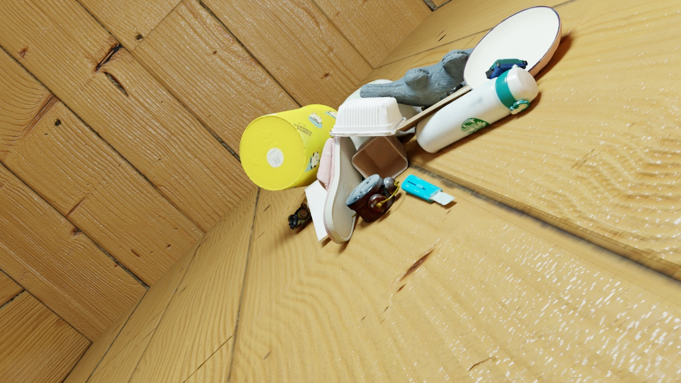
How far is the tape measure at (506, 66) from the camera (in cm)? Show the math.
Edge pixels: (485, 74), (526, 61)
Physical size across the view ≈ 7.1 cm
Size in the image = √((526 - 485)² + (74 - 61)²) = 43 px
Focal length ≈ 490 px
Distance = focal length · physical size / size in the image = 490 · 7.1 / 43 = 80.9 cm
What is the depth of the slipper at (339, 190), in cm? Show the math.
Edge pixels: (334, 136), (347, 240)
Physical size across the view ≈ 21.0 cm
Size in the image = √((347 - 334)² + (240 - 136)²) = 105 px
Distance = focal length · physical size / size in the image = 490 · 21.0 / 105 = 98.0 cm
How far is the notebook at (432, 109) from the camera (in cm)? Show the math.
Edge pixels: (397, 131), (471, 87)
Physical size across the view ≈ 17.0 cm
Size in the image = √((471 - 397)² + (131 - 87)²) = 86 px
Distance = focal length · physical size / size in the image = 490 · 17.0 / 86 = 96.9 cm
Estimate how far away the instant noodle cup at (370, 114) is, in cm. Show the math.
Edge pixels: (335, 119), (402, 117)
Physical size across the view ≈ 14.0 cm
Size in the image = √((402 - 335)² + (119 - 117)²) = 67 px
Distance = focal length · physical size / size in the image = 490 · 14.0 / 67 = 102.4 cm
